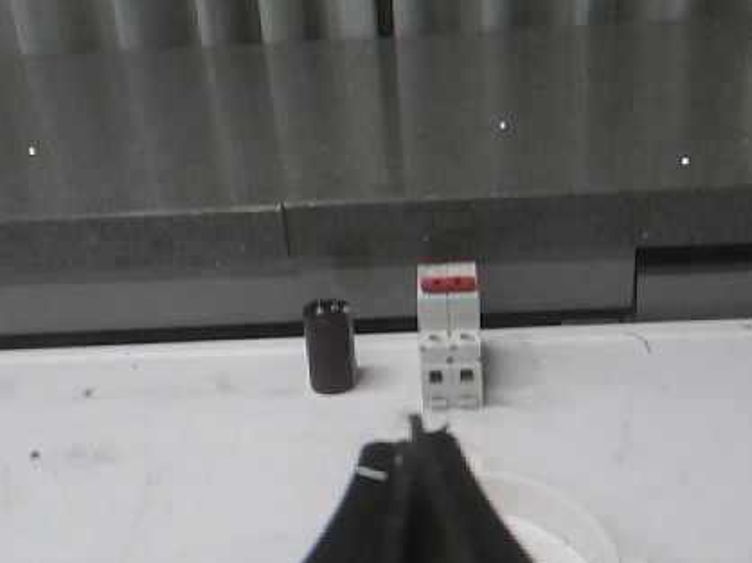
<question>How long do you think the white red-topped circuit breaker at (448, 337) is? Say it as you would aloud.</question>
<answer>Eight centimetres.</answer>
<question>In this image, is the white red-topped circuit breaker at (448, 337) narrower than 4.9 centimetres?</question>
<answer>Yes.</answer>
